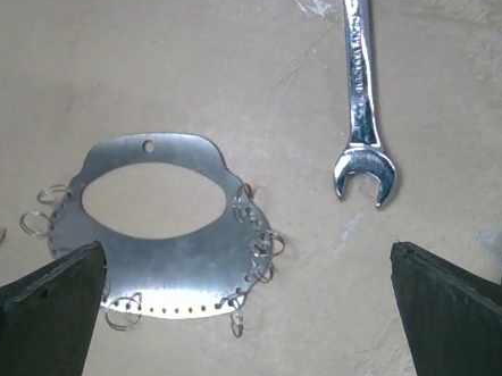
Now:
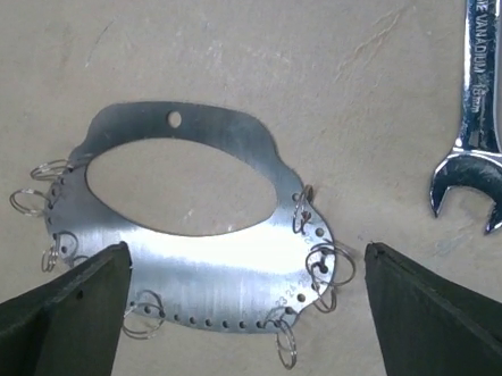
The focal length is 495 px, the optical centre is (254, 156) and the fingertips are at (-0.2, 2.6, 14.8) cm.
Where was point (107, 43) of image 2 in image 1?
[100, 96]
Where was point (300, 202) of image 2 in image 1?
[243, 201]
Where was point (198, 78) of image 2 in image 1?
[166, 115]
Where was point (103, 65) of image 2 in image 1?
[97, 112]
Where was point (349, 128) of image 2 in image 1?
[275, 140]
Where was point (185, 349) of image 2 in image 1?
[159, 337]
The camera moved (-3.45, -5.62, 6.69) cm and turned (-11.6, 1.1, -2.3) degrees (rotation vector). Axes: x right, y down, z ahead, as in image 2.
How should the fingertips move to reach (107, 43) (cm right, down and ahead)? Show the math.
In image 1: (100, 96)
Lens distortion: small
Without the rotation = (100, 96) rotated by (11.6, -1.1, 2.3) degrees = (86, -17)
Disparity in y = -17 - 43 = -60 px
Pixels from centre = -17 - 156 = -173 px
Depth = (focal length × move down - pixels from centre × move ahead) / disparity = (495 × (-5.62) - (-173) × 6.69) / (-60) = (-2781.9 - (-1157.37)) / (-60) = -1624.53 / (-60) = 27.1 cm
Right of the camera = (x - centre x) × depth / focal length = (107 - 254) × 27.1 / 495 = -8.0 cm
Down from the camera = (y - centre y) × depth / focal length = (43 - 156) × 27.1 / 495 = -6.2 cm
From the fingertips = (right, down, depth) - fingertips = (-8.0, -6.2, 27.1) - (-0.2, 2.6, 14.8) = (-7.8, -8.8, 12.3) cm
Would the fingertips close on that exact spot? no
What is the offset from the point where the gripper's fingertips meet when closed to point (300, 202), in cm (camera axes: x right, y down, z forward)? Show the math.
In image 1: (243, 201)
Lens distortion: small
Without the rotation = (243, 201) rotated by (11.6, -1.1, 2.3) degrees = (234, 100)
Disparity in y = 100 - 202 = -102 px
Pixels from centre = 100 - 156 = -56 px
Depth = (focal length × move down - pixels from centre × move ahead) / disparity = (495 × (-5.62) - (-56) × 6.69) / (-102) = (-2781.9 - (-374.64)) / (-102) = -2407.26 / (-102) = 23.6 cm
Right of the camera = (x - centre x) × depth / focal length = (300 - 254) × 23.6 / 495 = 2.2 cm
Down from the camera = (y - centre y) × depth / focal length = (202 - 156) × 23.6 / 495 = 2.2 cm
From the fingertips = (right, down, depth) - fingertips = (2.2, 2.2, 23.6) - (-0.2, 2.6, 14.8) = (2.4, -0.4, 8.8) cm
Would the fingertips close on that exact spot? no
